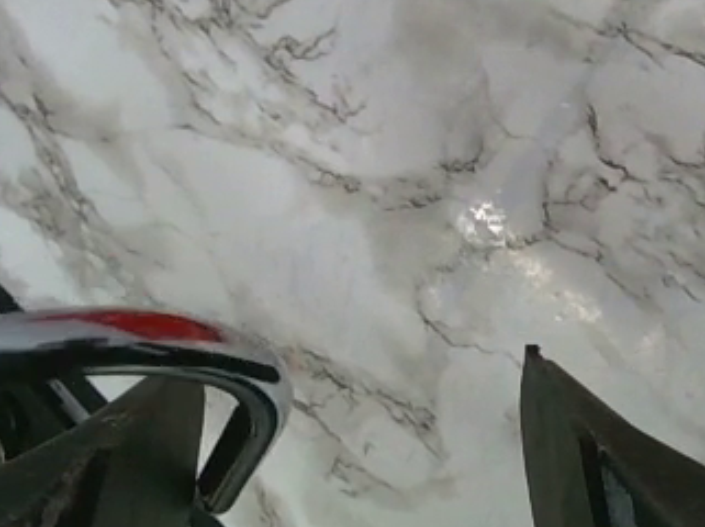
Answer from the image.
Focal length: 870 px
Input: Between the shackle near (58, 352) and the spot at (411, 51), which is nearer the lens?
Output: the shackle near (58, 352)
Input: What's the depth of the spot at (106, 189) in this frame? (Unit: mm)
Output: approx. 415 mm
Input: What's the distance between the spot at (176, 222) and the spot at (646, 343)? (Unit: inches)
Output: approx. 8.4 in
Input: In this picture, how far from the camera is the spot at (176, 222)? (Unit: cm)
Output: approx. 39.2 cm
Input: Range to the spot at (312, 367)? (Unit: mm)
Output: approx. 358 mm
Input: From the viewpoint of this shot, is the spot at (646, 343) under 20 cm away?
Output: nope
